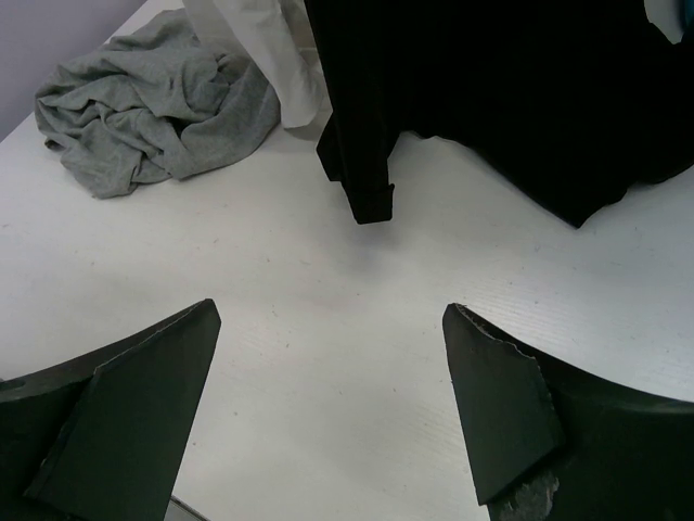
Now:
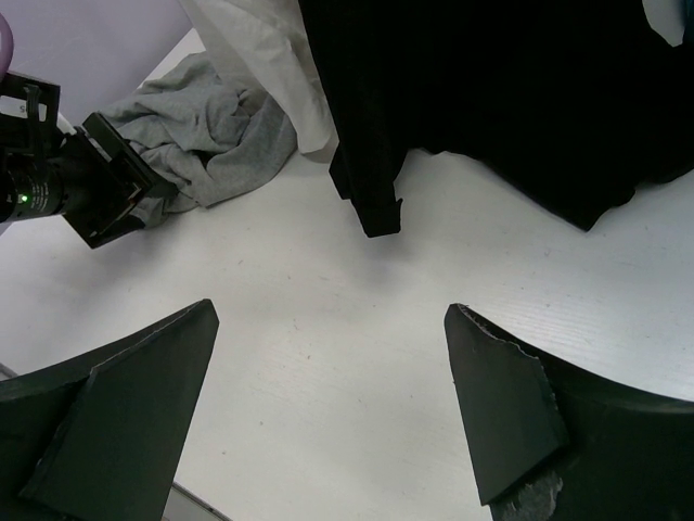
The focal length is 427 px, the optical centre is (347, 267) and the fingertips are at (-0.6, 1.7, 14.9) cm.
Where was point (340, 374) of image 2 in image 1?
[321, 365]
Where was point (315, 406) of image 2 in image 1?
[293, 397]
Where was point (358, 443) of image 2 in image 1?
[338, 437]
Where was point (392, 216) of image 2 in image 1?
[384, 202]
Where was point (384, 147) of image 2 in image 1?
[381, 128]
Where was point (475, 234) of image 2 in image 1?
[464, 226]
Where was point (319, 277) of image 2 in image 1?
[300, 261]
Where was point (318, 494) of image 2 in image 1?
[295, 489]
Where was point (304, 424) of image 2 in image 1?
[281, 416]
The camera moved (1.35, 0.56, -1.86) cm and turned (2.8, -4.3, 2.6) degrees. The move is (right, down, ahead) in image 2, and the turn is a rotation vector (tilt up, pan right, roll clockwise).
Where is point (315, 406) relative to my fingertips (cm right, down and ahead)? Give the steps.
Match in image 1: (293, 397)
Lens distortion: small
Corrected for the turn = (293, 397) rotated by (-2.8, 4.3, -2.6) degrees = (331, 421)
Shift in x = 331 - 315 = 16 px
Pixels from centre = 331 - 347 = -16 px
Depth = (focal length * move right - pixels from centre * move ahead) / shift = (427 * 1.35 - (-16) * (-1.86)) / 16 = (576.45 - 29.76) / 16 = 546.69 / 16 = 34.2 cm
Right of the camera = (x - centre x) * depth / focal length = (315 - 347) * 34.2 / 427 = -2.6 cm
Down from the camera = (y - centre y) * depth / focal length = (406 - 267) * 34.2 / 427 = 11.1 cm
Offset = (right, down, depth) - fingertips = (-2.6, 11.1, 34.2) - (-0.6, 1.7, 14.9) = (-2.0, 9.4, 19.3) cm
If I closed now, would that point be between the fingertips? no
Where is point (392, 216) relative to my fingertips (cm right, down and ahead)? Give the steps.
Match in image 1: (384, 202)
Lens distortion: small
Corrected for the turn = (384, 202) rotated by (-2.8, 4.3, -2.6) degrees = (414, 220)
Shift in x = 414 - 392 = 22 px
Pixels from centre = 414 - 347 = 67 px
Depth = (focal length * move right - pixels from centre * move ahead) / shift = (427 * 1.35 - 67 * (-1.86)) / 22 = (576.45 - (-124.62)) / 22 = 701.07 / 22 = 31.9 cm
Right of the camera = (x - centre x) * depth / focal length = (392 - 347) * 31.9 / 427 = 3.4 cm
Down from the camera = (y - centre y) * depth / focal length = (216 - 267) * 31.9 / 427 = -3.8 cm
Offset = (right, down, depth) - fingertips = (3.4, -3.8, 31.9) - (-0.6, 1.7, 14.9) = (4.0, -5.5, 17.0) cm
If I closed now, would that point be between the fingertips? no
